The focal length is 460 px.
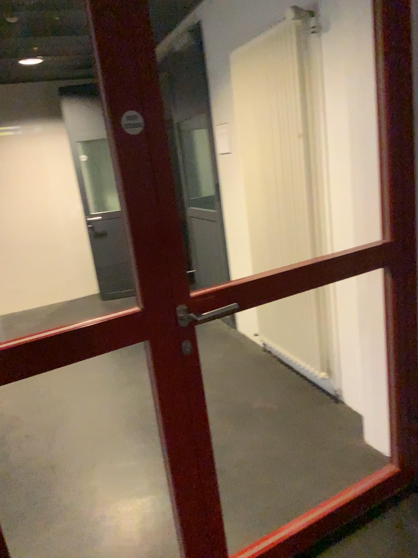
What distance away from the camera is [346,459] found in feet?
7.32

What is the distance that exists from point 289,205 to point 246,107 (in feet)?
2.45

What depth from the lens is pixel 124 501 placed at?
215cm

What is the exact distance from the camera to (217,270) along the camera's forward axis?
4199mm

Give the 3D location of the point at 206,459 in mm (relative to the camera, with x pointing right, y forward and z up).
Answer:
(-4, 1462, -591)

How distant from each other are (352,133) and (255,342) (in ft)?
6.70

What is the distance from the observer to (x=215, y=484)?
1.91 m

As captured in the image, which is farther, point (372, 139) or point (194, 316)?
point (372, 139)

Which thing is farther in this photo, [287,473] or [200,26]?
[200,26]

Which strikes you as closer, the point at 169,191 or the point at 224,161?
the point at 169,191

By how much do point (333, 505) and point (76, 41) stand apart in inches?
143

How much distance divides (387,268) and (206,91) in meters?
2.36

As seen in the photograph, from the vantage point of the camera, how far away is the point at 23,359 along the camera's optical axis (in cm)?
118

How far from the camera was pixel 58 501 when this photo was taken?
7.27 feet

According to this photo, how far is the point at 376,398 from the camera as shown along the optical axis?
7.26 feet

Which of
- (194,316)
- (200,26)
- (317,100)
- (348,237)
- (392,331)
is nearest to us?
(194,316)

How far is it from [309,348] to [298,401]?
32cm

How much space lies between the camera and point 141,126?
1.20 m

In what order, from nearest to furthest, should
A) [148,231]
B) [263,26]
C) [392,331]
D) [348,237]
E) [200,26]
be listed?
[148,231], [392,331], [348,237], [263,26], [200,26]

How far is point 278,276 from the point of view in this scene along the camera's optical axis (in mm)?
1513

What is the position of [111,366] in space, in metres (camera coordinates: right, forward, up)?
(-0.78, 3.72, -0.75)

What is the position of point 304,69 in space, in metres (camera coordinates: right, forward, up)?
(0.49, 2.34, 1.03)

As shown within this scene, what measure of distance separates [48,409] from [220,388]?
3.82 ft
